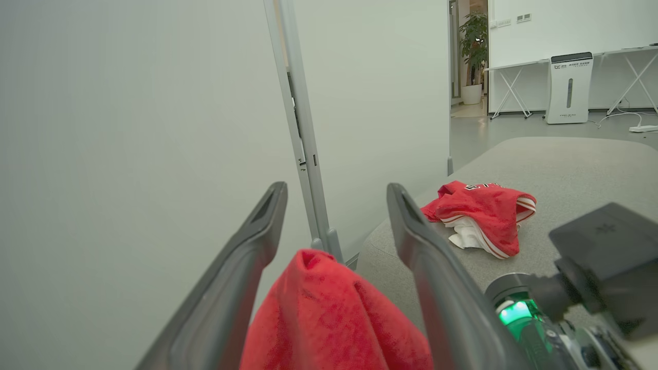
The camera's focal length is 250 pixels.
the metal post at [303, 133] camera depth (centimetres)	73
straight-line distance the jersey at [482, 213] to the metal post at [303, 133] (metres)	0.49
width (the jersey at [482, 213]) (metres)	0.13
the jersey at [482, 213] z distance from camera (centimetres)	44
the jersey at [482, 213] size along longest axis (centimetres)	18
